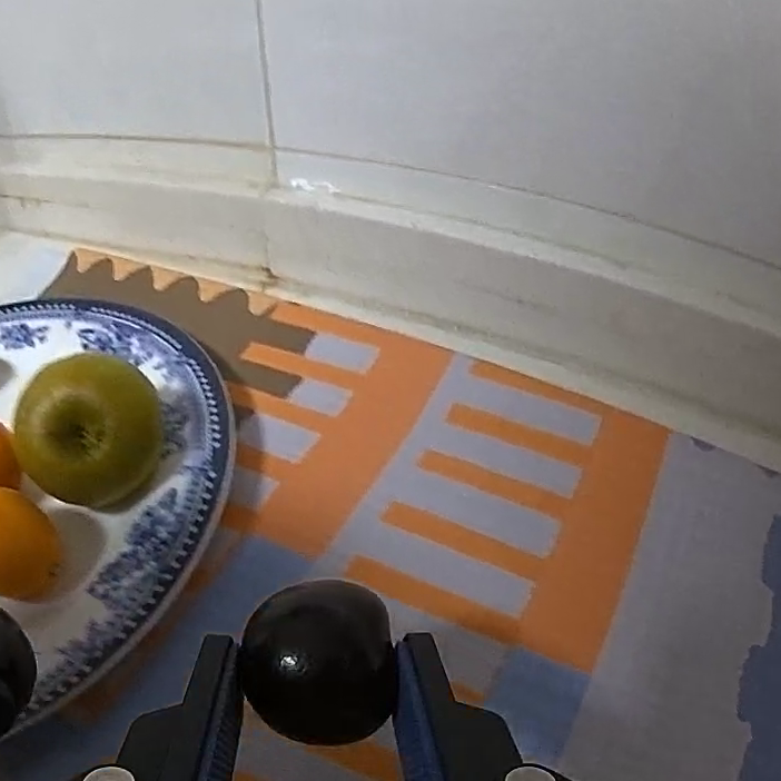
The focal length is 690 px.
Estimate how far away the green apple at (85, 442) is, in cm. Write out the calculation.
Real span ≈ 4.8 cm
Edge pixels: (72, 504), (106, 353)
Apparent span = √((106 - 72)² + (504 - 353)²) = 155 px
Distance = focal length · real span / apparent span = 690 · 4.8 / 155 = 21.4 cm
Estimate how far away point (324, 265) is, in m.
0.297
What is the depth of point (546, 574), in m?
0.193
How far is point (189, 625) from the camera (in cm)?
19.0
